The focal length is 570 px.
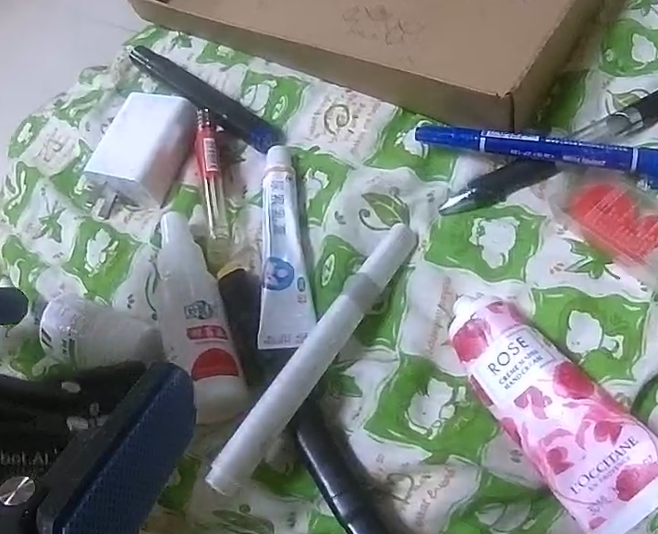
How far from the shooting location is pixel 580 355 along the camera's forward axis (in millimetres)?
186

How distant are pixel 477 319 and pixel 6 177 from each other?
324mm

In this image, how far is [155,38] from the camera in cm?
36.1

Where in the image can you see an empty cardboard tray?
(575, 43)

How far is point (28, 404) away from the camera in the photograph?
153 millimetres

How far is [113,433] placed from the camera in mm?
89

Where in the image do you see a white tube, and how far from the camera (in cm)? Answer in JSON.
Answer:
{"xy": [280, 247], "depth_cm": 23.8}

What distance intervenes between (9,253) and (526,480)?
284 millimetres

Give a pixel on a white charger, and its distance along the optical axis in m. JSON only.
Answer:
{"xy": [138, 145], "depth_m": 0.278}

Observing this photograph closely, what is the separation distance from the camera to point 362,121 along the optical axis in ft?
0.87

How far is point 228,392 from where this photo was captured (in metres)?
0.21

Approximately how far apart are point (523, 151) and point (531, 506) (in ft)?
0.45

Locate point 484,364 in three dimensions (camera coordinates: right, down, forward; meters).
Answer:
(0.053, 0.034, 0.189)

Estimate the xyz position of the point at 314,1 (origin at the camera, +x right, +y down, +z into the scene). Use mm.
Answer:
(-13, -158, 316)

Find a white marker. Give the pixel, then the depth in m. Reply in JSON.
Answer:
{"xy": [317, 339], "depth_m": 0.212}

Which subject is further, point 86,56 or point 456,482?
point 86,56

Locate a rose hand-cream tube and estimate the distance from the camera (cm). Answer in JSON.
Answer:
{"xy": [556, 421], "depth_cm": 16.7}

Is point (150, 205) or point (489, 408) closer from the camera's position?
point (489, 408)

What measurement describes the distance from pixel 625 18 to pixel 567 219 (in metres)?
0.12

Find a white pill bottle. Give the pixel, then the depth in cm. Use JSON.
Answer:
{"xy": [95, 320], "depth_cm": 23.7}

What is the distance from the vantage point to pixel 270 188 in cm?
25.5

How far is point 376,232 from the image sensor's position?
240 mm
